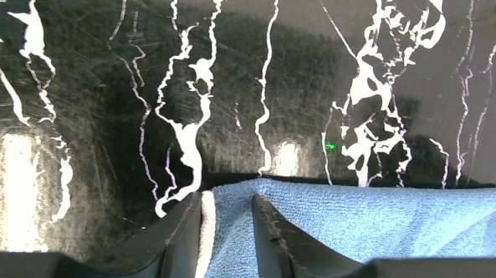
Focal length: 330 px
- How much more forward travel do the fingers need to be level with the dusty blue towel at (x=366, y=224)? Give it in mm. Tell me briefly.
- About 8 millimeters, forward only.
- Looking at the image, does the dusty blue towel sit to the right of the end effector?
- Yep.
